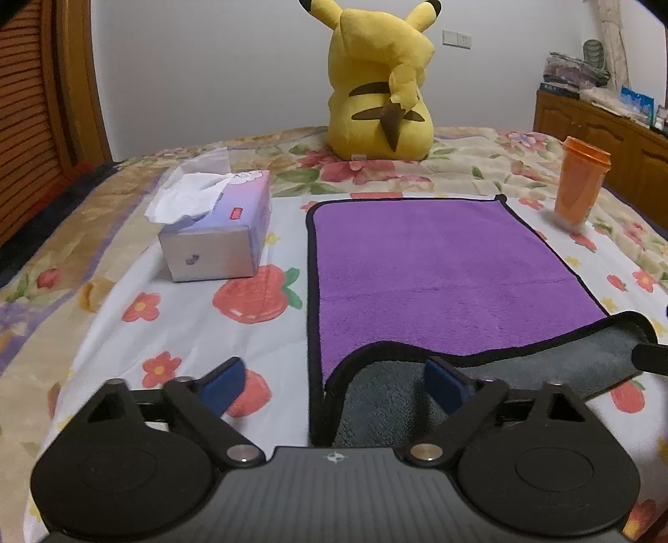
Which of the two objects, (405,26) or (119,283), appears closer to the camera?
(119,283)

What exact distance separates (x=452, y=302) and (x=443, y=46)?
1.685 m

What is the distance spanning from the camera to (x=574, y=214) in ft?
1.152

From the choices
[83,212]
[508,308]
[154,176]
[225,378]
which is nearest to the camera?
[225,378]

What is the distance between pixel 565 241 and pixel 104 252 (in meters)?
0.653

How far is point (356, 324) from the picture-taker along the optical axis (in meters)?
0.233

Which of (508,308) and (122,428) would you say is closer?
(122,428)

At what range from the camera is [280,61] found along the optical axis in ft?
4.004

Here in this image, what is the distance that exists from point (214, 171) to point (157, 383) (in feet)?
0.823

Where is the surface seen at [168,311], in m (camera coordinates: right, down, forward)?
(-0.152, 0.020, 0.248)

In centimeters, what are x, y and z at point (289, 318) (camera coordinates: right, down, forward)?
(-3.9, 2.3, 24.3)

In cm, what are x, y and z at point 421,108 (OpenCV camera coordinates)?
(18.1, -39.6, 57.9)

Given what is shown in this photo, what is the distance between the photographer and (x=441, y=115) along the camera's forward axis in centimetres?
147.7

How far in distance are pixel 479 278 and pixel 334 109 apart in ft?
1.772

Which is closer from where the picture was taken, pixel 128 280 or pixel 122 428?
pixel 122 428

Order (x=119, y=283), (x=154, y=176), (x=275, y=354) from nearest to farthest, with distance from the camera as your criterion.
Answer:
(x=275, y=354)
(x=119, y=283)
(x=154, y=176)

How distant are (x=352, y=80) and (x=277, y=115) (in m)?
1.030

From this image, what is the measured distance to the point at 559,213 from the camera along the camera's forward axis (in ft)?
1.228

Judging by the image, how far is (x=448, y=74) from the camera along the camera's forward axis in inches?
51.78

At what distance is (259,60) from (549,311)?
161.9cm

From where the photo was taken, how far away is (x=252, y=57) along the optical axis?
1.184 m

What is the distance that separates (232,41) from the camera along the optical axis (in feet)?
3.629

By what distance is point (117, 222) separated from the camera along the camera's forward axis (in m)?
0.409
